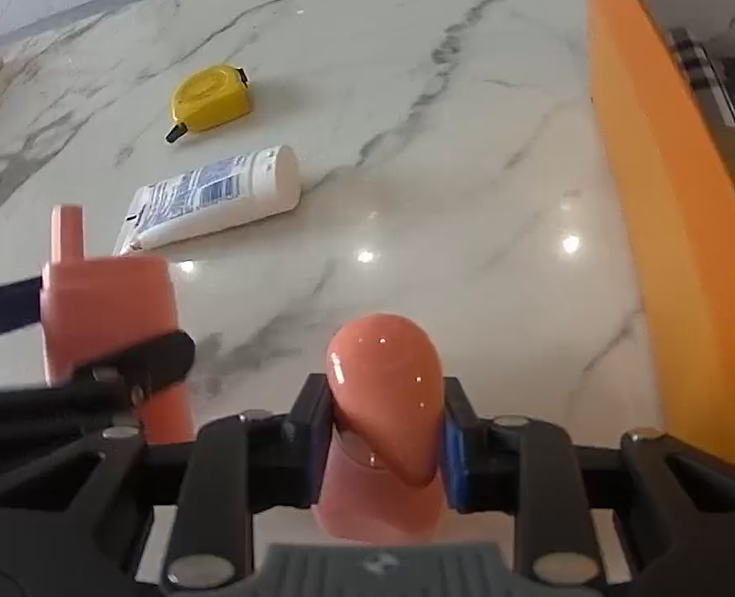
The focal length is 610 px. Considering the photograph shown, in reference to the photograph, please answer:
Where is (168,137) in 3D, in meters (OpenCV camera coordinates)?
(-0.136, -0.108, 0.400)

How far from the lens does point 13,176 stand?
1.475ft

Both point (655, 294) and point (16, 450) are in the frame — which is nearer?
point (16, 450)

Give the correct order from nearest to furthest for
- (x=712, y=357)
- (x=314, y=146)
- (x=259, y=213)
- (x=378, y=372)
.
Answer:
(x=378, y=372), (x=712, y=357), (x=259, y=213), (x=314, y=146)

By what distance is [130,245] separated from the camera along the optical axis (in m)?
0.343

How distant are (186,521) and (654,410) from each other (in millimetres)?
204

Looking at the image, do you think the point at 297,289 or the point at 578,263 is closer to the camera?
the point at 578,263

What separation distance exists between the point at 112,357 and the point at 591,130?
0.267 metres

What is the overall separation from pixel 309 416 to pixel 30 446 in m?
0.076

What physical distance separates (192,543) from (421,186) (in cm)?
27.8

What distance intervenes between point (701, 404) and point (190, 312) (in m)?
0.241

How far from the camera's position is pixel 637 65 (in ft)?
0.649

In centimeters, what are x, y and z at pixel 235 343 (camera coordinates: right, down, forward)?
(-6.3, 2.2, 29.3)

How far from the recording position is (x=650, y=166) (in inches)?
8.12

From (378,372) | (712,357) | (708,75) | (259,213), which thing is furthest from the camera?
(259,213)

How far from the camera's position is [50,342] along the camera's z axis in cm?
19.6

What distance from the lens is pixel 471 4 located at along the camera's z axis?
426mm

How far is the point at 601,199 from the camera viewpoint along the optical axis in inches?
11.41

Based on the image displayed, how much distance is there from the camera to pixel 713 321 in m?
0.154

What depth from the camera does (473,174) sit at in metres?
0.320

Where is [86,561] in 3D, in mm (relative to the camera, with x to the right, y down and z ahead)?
(-29, 28, 56)

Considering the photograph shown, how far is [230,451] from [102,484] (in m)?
0.021
